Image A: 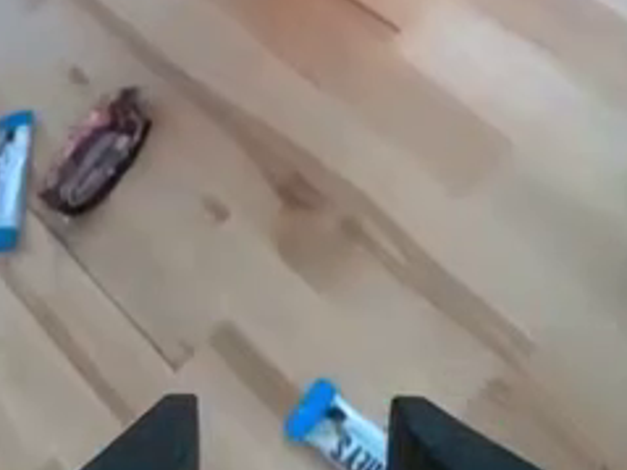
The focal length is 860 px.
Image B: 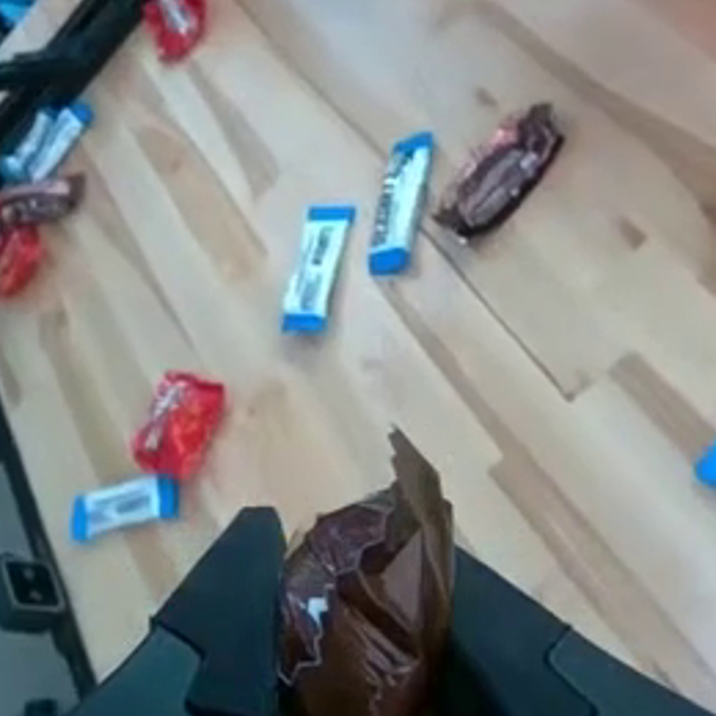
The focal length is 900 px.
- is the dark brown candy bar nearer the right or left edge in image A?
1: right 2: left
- 2
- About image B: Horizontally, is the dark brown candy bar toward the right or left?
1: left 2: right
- 2
